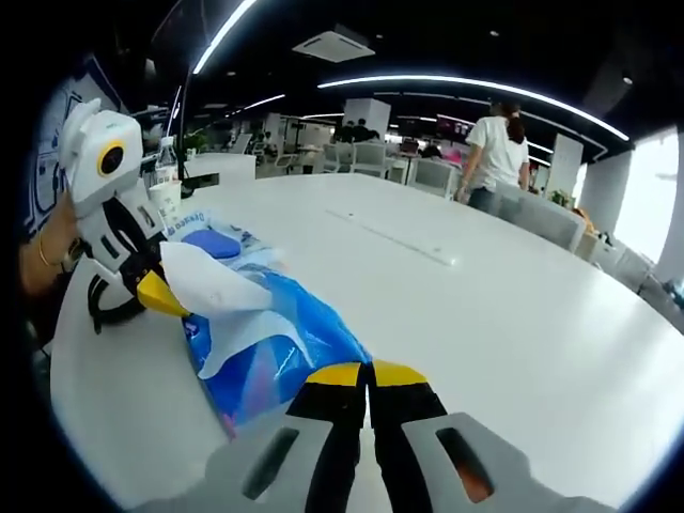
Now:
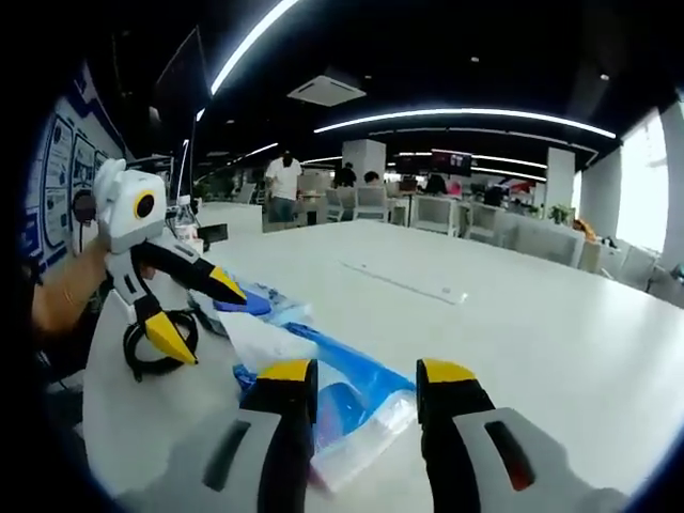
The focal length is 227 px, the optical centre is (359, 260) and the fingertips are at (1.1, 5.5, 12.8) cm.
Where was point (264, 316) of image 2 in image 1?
[230, 258]
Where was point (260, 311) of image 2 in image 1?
[228, 253]
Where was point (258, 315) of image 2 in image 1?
[222, 258]
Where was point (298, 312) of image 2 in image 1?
[267, 256]
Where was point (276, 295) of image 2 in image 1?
[249, 238]
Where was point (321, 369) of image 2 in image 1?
[266, 318]
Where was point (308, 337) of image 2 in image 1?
[266, 284]
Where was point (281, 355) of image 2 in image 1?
[222, 302]
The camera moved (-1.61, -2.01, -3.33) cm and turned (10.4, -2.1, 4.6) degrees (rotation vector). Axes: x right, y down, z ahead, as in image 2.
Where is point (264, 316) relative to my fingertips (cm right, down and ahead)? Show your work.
Same point in image 1: (230, 258)
Lens distortion: too large to triangulate
Estimated depth ≈ 28.3 cm
Right of the camera ≈ -13.0 cm
Down from the camera ≈ 7.5 cm
Offset = (right, down, depth) - fingertips = (-13.0, 7.5, 28.3) - (1.1, 5.5, 12.8) = (-14.1, 2.0, 15.5) cm
Between the fingers? no
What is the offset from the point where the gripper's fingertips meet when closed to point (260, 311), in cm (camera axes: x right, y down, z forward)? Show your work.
Same point in image 1: (228, 253)
Lens distortion: too large to triangulate
Estimated depth ≈ 28.8 cm
Right of the camera ≈ -13.9 cm
Down from the camera ≈ 7.0 cm
Offset = (right, down, depth) - fingertips = (-13.9, 7.0, 28.8) - (1.1, 5.5, 12.8) = (-15.0, 1.5, 16.0) cm
Between the fingers? no
